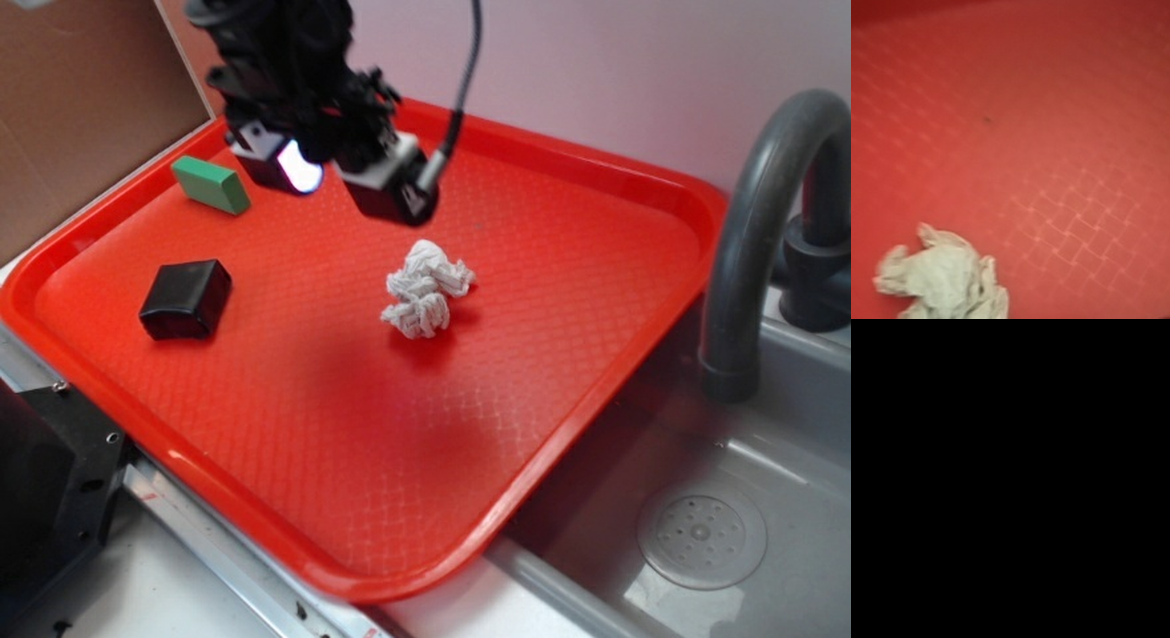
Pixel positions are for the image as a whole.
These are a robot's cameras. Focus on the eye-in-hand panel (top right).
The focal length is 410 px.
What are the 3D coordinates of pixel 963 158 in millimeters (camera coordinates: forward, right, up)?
(168, -19, 1)

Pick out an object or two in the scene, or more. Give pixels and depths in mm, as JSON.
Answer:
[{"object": "white paper", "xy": [943, 311], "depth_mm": 129}]

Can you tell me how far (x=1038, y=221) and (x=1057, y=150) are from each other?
31 mm

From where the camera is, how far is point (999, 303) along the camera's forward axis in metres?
0.138

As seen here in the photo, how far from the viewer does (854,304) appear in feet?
0.490

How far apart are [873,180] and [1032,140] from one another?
68 millimetres

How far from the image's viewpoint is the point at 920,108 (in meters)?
0.175

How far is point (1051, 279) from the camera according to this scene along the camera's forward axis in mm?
154

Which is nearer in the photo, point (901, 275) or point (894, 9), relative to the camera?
point (901, 275)

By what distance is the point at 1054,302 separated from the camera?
15.1 cm

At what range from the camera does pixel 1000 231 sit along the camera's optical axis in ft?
0.523

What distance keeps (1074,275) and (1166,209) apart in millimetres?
46

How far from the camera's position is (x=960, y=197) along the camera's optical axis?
0.163 metres

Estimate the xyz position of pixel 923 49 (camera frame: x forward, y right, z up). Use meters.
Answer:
(0.183, -0.038, 0.049)

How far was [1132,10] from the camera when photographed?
19.0 cm

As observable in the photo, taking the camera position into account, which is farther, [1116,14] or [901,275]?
[1116,14]

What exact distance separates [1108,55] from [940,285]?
0.121 m
